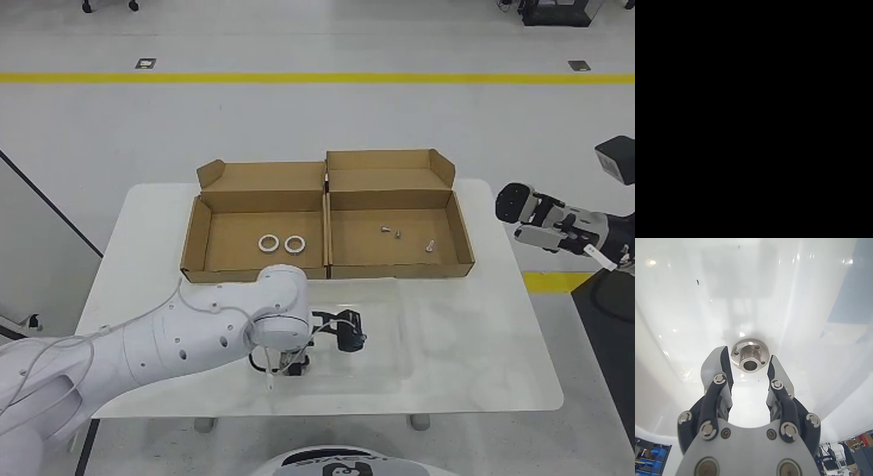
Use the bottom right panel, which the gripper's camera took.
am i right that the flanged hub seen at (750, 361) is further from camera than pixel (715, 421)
Yes

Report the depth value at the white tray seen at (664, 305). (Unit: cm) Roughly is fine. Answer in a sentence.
The white tray seen at (664, 305) sits 11 centimetres from the camera.

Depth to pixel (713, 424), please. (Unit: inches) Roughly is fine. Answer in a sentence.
The range from the camera to pixel (713, 424) is 2 inches.

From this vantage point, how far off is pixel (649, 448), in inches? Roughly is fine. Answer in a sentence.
Pixel (649, 448) appears at a camera distance of 92 inches.

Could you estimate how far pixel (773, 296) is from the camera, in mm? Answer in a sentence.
The range from the camera to pixel (773, 296) is 116 millimetres.

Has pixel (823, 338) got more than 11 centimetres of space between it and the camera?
Yes

